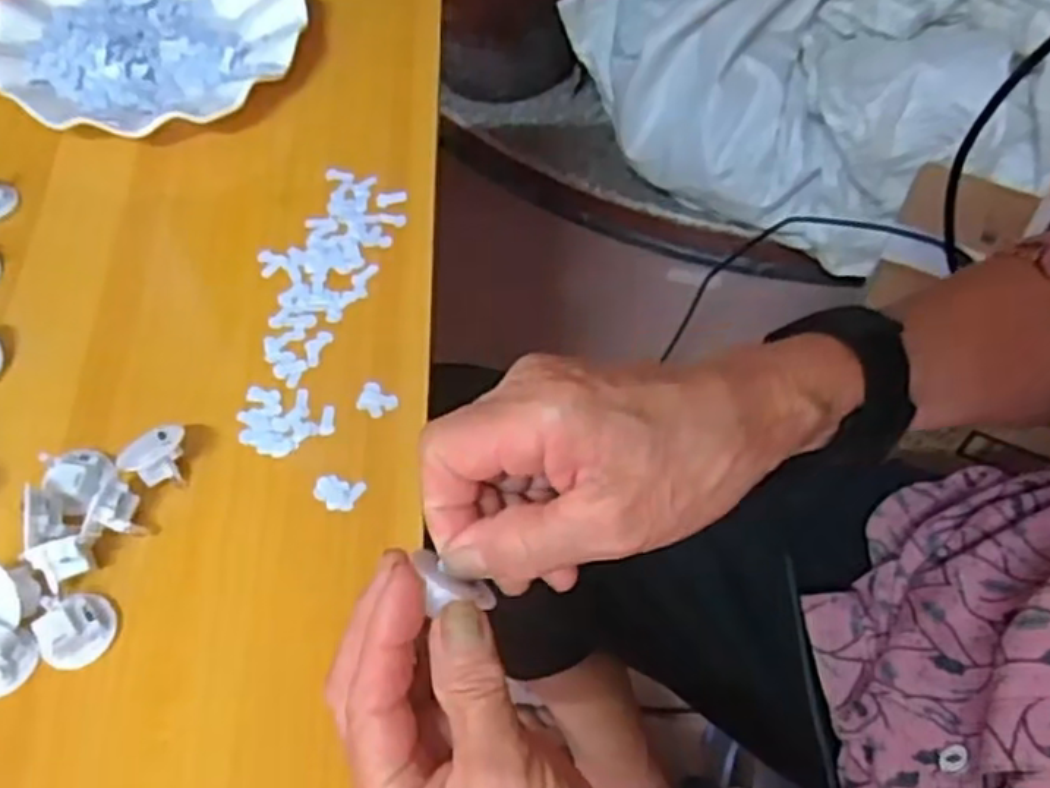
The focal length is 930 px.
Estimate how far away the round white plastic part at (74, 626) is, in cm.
39.0
